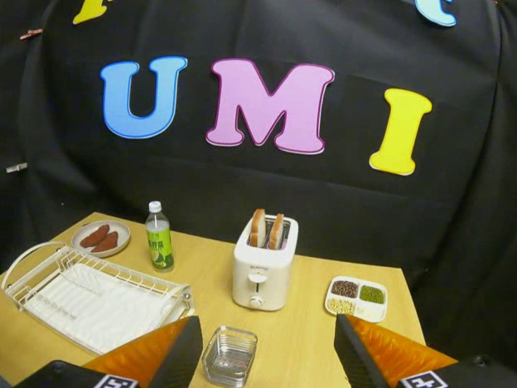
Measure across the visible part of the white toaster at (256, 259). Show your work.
Real size ~ 11.3 cm
Opposite edges: (234, 256), (291, 266)
Size in the image = sqrt((291 - 234)**2 + (266 - 256)**2) = 58 px
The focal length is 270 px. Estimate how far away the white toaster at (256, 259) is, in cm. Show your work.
Distance = focal length * real size / size in the image = 270 * 11.3 / 58 = 52.6 cm
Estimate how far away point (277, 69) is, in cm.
64.3
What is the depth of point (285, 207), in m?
0.836
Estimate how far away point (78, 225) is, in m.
0.808
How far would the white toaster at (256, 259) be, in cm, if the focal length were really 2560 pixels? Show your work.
Distance = focal length * real size / size in the image = 2560 * 11.3 / 58 = 498.8 cm
